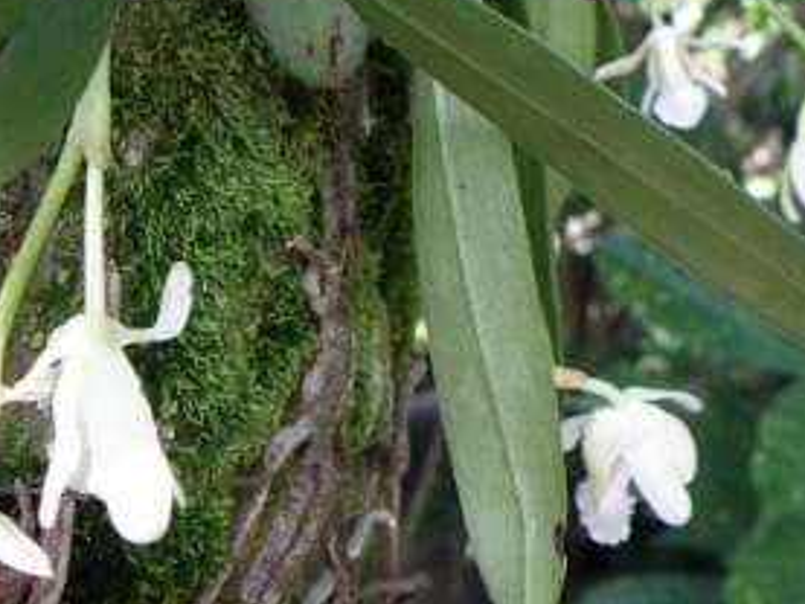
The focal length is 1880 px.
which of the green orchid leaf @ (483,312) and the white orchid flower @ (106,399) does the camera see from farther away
green orchid leaf
